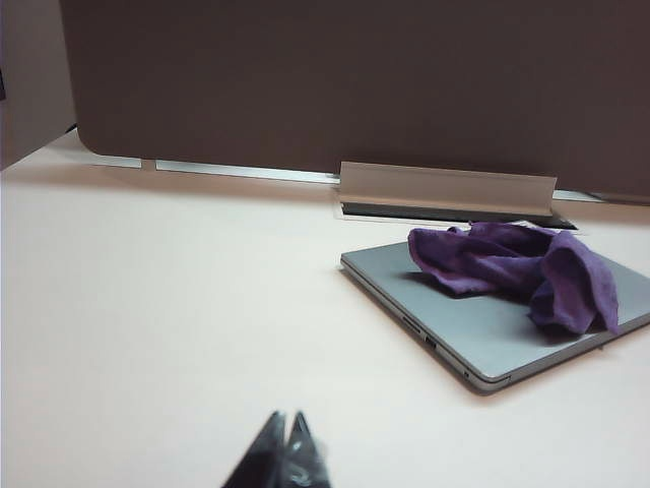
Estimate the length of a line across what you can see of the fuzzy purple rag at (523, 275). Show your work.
Actual span ≈ 19.7 cm
Edges: (415, 262), (615, 287)
Span in the image = √((615 - 415)² + (287 - 262)²) = 202 px
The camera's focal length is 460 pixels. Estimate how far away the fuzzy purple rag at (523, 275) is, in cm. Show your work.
Depth = focal length × actual span / span in the image = 460 × 19.7 / 202 = 44.9 cm
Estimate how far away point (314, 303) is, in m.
0.468
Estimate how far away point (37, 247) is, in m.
0.516
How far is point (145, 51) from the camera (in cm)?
67.7
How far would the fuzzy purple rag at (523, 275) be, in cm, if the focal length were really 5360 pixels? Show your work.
Depth = focal length × actual span / span in the image = 5360 × 19.7 / 202 = 522.7 cm
